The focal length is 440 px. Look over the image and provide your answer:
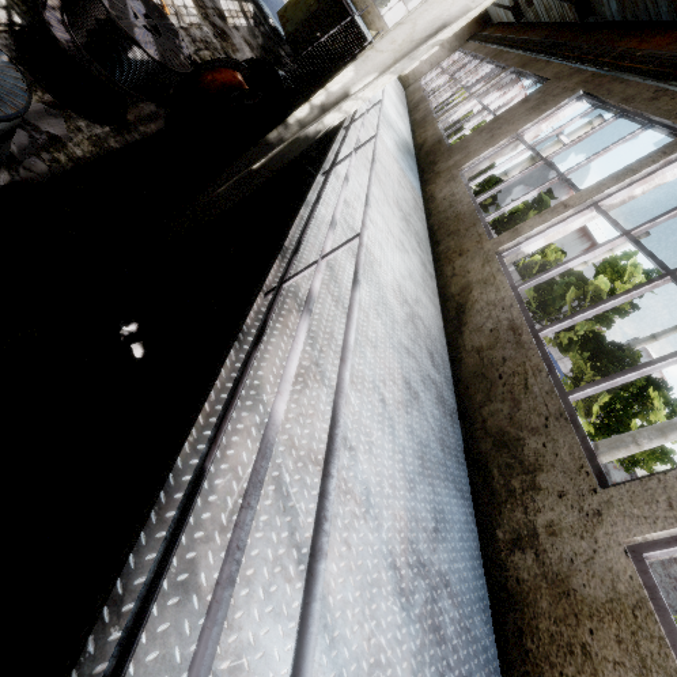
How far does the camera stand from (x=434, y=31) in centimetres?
486

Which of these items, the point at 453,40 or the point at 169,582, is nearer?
the point at 169,582

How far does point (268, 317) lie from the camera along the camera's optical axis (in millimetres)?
2102

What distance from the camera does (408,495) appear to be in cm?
279

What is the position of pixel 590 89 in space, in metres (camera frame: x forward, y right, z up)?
(7.92, 4.76, 4.73)

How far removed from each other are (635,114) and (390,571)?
7.46m

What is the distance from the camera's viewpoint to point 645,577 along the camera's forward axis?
2.71m

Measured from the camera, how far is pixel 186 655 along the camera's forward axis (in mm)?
1285

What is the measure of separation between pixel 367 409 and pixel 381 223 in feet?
10.4

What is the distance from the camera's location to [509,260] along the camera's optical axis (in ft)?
20.1

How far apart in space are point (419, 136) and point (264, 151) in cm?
947

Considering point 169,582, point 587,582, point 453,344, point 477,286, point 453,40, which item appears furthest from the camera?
point 453,40

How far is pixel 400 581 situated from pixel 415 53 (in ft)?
17.9

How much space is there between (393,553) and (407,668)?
1.50 ft

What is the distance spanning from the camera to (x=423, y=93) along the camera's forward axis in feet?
63.3

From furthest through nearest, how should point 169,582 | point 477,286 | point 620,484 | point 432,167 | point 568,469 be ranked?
1. point 432,167
2. point 477,286
3. point 568,469
4. point 620,484
5. point 169,582

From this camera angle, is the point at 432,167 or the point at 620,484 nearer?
the point at 620,484

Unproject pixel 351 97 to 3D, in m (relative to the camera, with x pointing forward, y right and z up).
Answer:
(5.37, 0.17, 3.13)

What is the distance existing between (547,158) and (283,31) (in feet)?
76.5

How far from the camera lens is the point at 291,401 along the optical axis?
220 centimetres

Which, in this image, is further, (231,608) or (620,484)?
(620,484)

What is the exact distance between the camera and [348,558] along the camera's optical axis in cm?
205

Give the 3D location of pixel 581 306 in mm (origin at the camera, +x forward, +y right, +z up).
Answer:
(28549, 15791, 2205)
